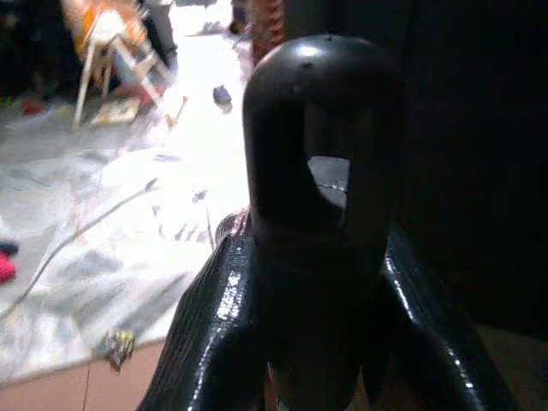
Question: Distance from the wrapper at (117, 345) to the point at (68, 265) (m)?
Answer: 0.447 m

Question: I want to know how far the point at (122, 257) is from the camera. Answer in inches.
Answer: 47.8 in

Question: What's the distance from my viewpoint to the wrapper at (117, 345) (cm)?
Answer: 91.0 cm

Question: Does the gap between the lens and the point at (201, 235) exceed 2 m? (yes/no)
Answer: No

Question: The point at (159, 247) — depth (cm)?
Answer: 124.8 cm

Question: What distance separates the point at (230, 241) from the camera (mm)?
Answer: 69 mm

